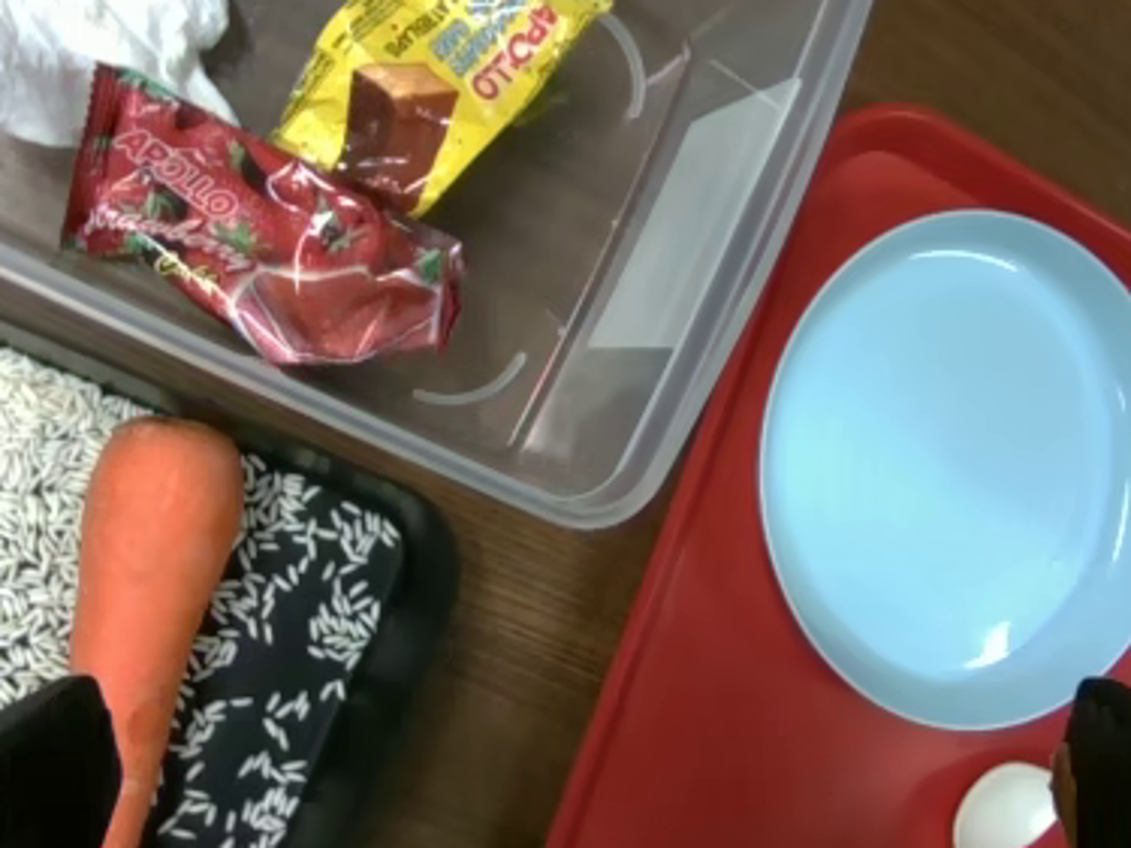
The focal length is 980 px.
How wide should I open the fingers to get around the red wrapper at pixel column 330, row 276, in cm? 4.8 cm
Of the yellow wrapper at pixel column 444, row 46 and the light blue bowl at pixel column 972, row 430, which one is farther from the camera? the light blue bowl
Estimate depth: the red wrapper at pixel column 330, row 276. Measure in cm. 26.1 cm
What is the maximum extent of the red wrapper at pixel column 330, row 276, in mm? 106 mm
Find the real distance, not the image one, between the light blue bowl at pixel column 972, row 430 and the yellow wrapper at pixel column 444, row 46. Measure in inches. 9.3 in
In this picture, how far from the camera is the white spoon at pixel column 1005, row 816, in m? 0.357 m
